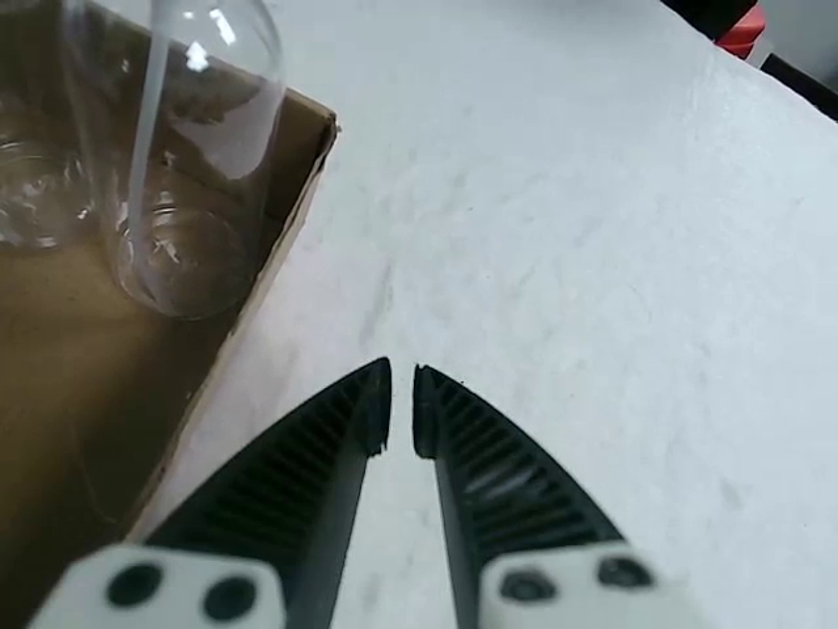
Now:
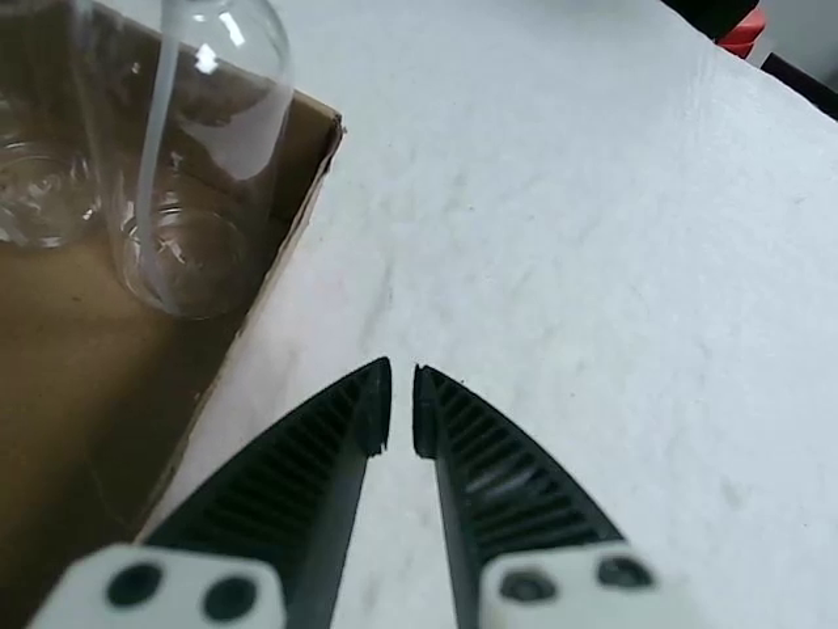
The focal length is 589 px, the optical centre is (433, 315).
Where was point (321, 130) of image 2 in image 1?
[315, 129]
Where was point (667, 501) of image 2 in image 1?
[666, 502]
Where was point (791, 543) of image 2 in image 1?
[791, 544]
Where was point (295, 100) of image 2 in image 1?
[287, 98]
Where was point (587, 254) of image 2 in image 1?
[586, 255]
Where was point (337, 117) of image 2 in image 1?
[331, 116]
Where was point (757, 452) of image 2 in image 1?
[757, 454]
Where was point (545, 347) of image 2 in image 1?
[544, 348]
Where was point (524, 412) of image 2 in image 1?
[523, 413]
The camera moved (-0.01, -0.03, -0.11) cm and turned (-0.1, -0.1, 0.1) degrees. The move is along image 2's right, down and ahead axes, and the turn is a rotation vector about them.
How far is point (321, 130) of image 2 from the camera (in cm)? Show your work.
Match in image 1: (315, 129)
Lens distortion: small
Corrected for the turn = (315, 129) rotated by (0.1, 0.1, -0.1) degrees = (316, 128)
Disparity in x = 316 − 321 = -5 px, too small to triangulate
Estimated depth ≈ 16.4 cm
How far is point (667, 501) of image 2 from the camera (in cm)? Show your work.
Match in image 1: (666, 502)
Lens distortion: small
Corrected for the turn = (666, 502) rotated by (0.1, 0.1, -0.1) degrees = (667, 501)
Disparity in x = 667 − 667 = 0 px, too small to triangulate
Estimated depth ≈ 21.6 cm
